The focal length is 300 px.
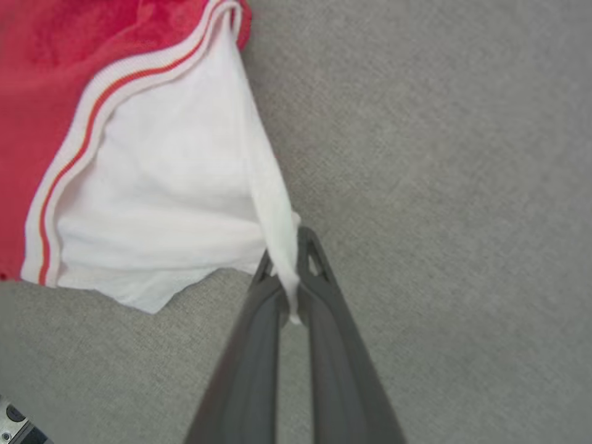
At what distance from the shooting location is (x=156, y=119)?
0.14 metres

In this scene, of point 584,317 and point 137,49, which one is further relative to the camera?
point 584,317

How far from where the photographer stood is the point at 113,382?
0.531 feet

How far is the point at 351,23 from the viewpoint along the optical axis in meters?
0.16

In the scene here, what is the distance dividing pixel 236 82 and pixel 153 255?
88 mm

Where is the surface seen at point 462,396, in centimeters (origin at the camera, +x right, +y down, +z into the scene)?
(9.3, 9.7, 16.6)

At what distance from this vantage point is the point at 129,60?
13.9cm

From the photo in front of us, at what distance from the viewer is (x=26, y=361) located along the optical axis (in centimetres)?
16.3

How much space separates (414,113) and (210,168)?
0.11 metres

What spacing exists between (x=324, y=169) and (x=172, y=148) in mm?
76

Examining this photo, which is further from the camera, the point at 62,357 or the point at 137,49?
the point at 62,357

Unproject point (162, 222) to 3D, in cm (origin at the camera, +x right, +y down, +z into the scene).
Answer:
(-6.2, 0.0, 13.8)

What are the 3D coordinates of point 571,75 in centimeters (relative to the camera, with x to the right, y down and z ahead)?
(16.8, -8.9, 17.6)

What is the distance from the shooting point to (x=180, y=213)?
0.448 feet

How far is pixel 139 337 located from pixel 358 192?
142 millimetres

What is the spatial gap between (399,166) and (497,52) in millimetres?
93

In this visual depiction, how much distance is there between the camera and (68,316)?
16.0cm

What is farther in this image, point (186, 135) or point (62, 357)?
point (62, 357)

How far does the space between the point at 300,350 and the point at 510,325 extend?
0.12 meters

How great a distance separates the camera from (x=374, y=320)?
162 millimetres

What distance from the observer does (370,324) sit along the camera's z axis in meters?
0.16
